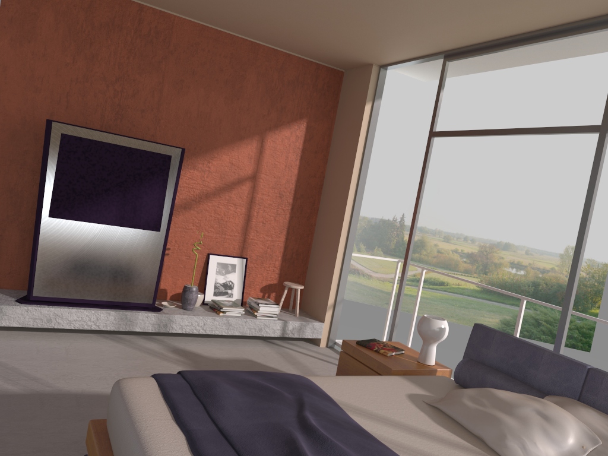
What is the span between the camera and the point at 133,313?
15.9 feet

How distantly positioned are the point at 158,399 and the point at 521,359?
217 cm

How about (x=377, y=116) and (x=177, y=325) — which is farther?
(x=377, y=116)

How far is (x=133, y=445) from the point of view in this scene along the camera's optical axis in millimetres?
2017

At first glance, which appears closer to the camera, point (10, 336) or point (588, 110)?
point (10, 336)

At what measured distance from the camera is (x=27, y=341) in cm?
437

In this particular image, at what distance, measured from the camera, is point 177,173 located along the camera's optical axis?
16.5 ft

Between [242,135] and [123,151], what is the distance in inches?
54.3

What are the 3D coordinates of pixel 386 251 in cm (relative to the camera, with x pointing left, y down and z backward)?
(-351, 100, -2246)

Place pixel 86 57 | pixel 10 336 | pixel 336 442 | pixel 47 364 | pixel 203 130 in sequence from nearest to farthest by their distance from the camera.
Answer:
1. pixel 336 442
2. pixel 47 364
3. pixel 10 336
4. pixel 86 57
5. pixel 203 130

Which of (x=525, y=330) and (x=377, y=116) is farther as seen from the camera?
(x=525, y=330)

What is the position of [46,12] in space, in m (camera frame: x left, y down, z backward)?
(2.30, -1.92, -4.69)

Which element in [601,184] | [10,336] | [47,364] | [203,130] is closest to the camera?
[47,364]

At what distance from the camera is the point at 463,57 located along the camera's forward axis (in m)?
4.71

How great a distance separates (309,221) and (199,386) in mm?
3844

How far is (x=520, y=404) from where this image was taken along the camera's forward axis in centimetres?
265

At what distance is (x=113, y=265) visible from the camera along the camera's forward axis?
4.81 metres

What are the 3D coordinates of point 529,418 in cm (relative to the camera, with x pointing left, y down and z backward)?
(-109, 92, -255)

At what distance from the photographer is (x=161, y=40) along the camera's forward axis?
5.19 m

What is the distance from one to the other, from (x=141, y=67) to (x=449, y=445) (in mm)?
4350

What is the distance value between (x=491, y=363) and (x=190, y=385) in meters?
1.96

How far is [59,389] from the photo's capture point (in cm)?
359

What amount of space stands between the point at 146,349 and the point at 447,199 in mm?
18876
